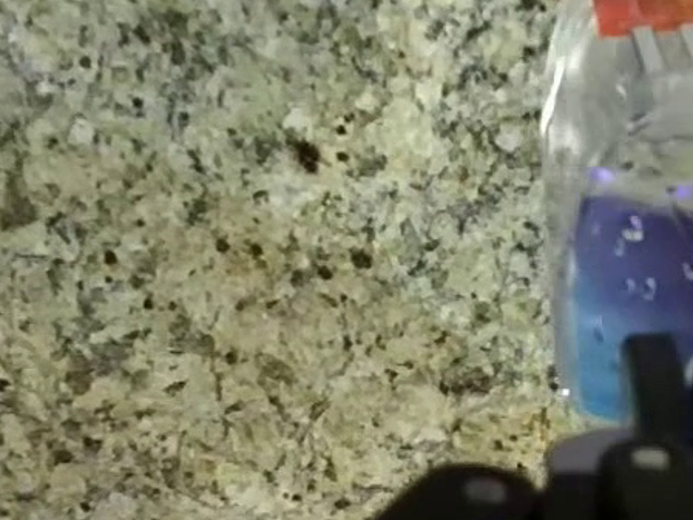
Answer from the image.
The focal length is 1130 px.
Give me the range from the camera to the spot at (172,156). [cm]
Estimated at 41.2 centimetres.
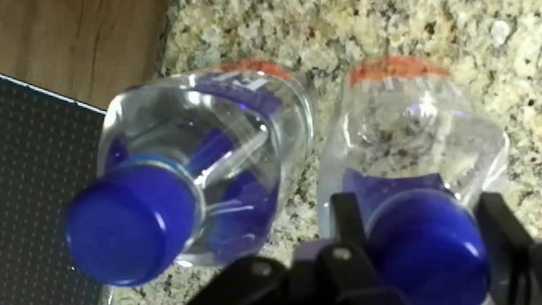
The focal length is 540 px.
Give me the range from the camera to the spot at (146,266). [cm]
Estimated at 14.6 centimetres.
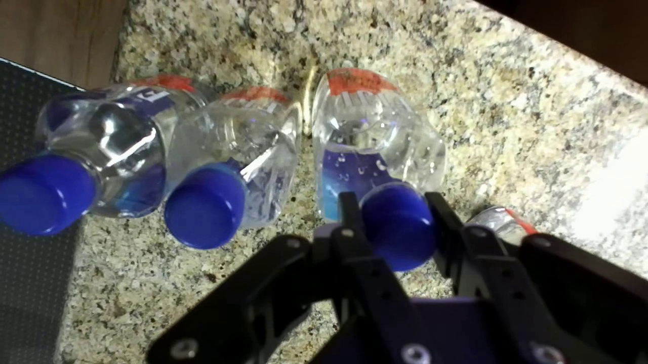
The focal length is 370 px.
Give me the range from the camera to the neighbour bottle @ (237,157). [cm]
Estimated at 17.3 centimetres.
